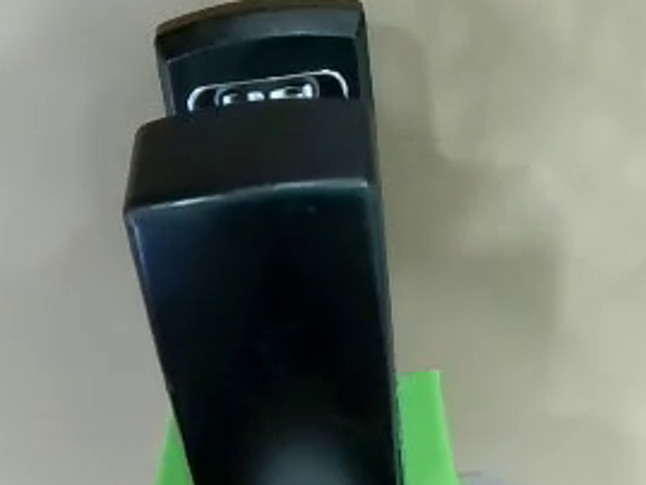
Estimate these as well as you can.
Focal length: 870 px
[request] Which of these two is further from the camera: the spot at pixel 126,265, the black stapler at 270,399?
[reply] The spot at pixel 126,265
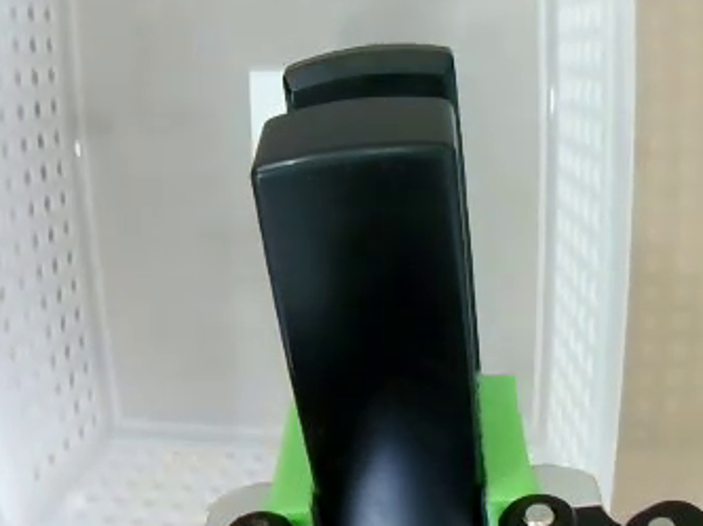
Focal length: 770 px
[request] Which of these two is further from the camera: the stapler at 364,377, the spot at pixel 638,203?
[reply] The spot at pixel 638,203
